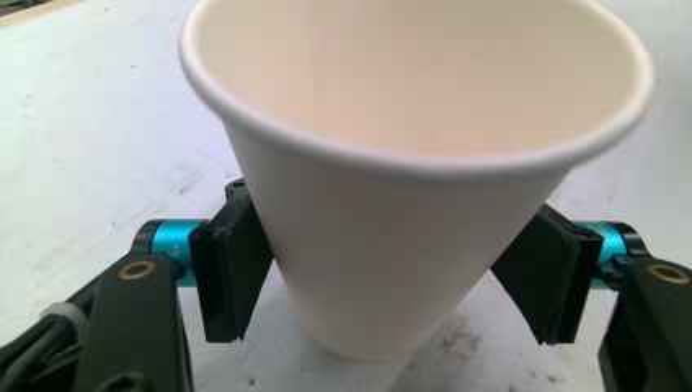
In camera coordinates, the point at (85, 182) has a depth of 153 mm.
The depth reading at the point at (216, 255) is 73 mm.
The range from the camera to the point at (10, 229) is 137 mm.
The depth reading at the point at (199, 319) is 115 mm.
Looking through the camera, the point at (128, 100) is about 190 mm away.
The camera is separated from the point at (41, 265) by 128 mm.
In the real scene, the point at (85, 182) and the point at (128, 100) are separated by 58 mm, point to point.
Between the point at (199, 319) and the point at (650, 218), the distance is 183 mm.
